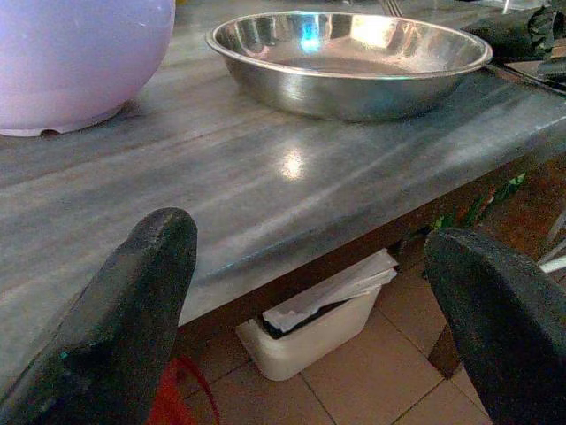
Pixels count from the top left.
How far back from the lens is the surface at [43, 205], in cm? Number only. 12.5
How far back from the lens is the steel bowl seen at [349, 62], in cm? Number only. 25.2
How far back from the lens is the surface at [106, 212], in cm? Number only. 12.4
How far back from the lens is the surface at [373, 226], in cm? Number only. 14.3
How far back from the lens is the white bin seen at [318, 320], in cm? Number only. 69.1
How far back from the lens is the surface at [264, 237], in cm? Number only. 12.0
